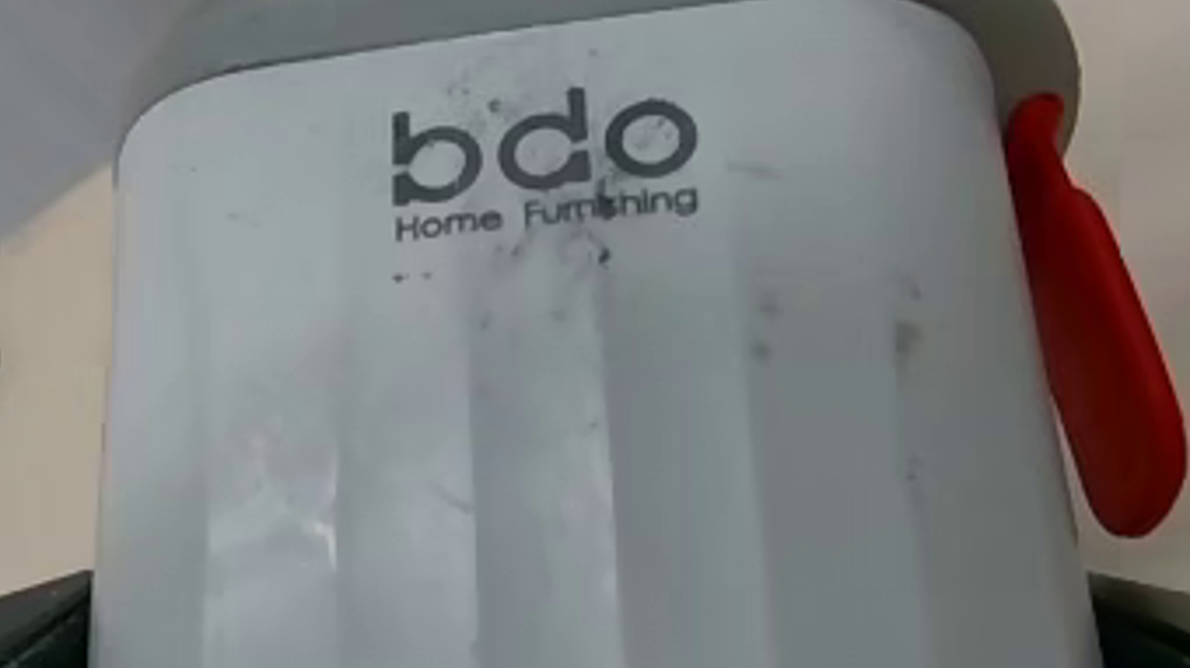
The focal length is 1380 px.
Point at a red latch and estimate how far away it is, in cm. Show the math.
Pixel: (1079, 358)
Opposite edges: (1019, 109), (1157, 524)
Span in the image = √((1157 - 1019)² + (524 - 109)²) = 437 px
Actual span ≈ 3.2 cm
Distance = focal length · actual span / span in the image = 1380 · 3.2 / 437 = 10.1 cm
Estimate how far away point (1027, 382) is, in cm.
7.9
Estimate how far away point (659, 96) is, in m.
0.08
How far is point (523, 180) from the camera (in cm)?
8.0
